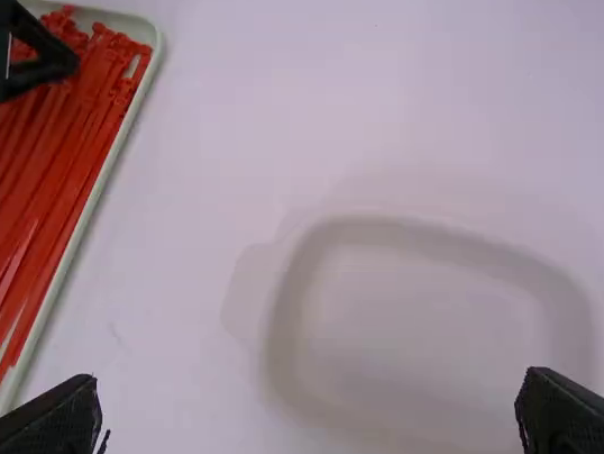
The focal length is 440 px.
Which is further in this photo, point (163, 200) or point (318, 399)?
point (163, 200)

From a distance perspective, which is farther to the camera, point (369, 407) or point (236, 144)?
point (236, 144)

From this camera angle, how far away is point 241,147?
1.120 feet

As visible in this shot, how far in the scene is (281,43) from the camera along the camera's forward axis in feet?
1.22

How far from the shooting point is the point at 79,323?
308mm

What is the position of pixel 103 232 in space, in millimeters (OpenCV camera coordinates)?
(-147, 4, 328)

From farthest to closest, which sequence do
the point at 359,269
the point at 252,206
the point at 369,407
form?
the point at 252,206 → the point at 359,269 → the point at 369,407

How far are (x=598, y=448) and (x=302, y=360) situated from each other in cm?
22.8

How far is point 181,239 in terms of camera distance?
1.053 ft

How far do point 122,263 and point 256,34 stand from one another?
0.22m

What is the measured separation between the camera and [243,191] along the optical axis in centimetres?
32.9

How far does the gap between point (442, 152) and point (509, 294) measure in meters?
0.11

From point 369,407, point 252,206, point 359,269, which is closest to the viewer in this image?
point 369,407

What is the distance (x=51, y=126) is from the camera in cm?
35.0

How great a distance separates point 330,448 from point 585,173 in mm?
259

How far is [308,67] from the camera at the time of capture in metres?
0.36

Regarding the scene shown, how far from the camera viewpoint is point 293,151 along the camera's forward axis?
1.104 ft

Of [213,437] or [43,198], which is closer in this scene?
[213,437]

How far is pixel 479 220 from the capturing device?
1.006 feet

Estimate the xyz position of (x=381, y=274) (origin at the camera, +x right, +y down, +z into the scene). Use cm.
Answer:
(5.4, 3.3, 29.9)

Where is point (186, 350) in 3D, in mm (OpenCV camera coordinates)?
(-77, 83, 295)

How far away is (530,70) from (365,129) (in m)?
0.14

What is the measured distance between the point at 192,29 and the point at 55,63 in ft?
0.38
